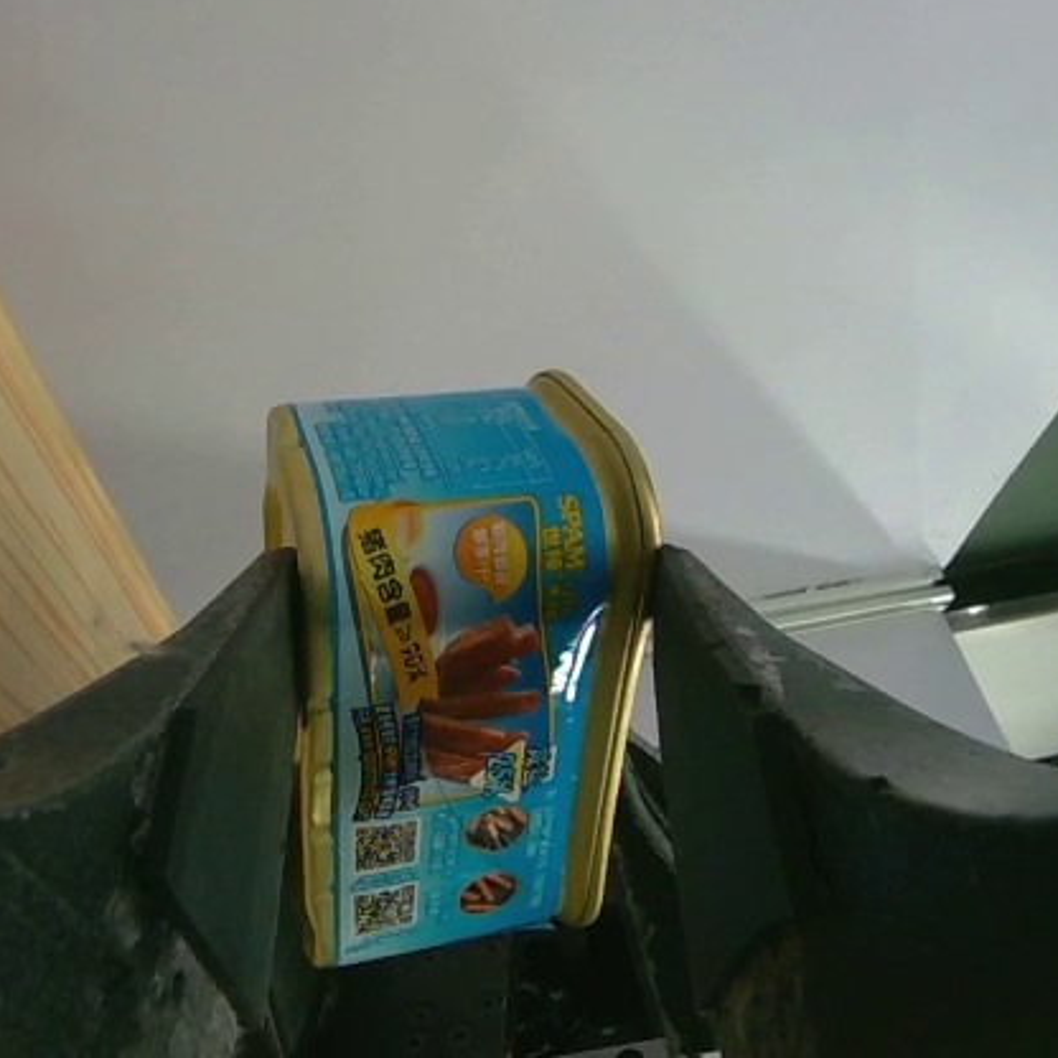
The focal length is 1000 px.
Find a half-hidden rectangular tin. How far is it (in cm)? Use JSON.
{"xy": [471, 535], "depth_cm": 14.0}
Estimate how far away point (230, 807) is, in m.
0.099
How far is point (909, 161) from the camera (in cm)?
50.2
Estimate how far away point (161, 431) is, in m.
0.531
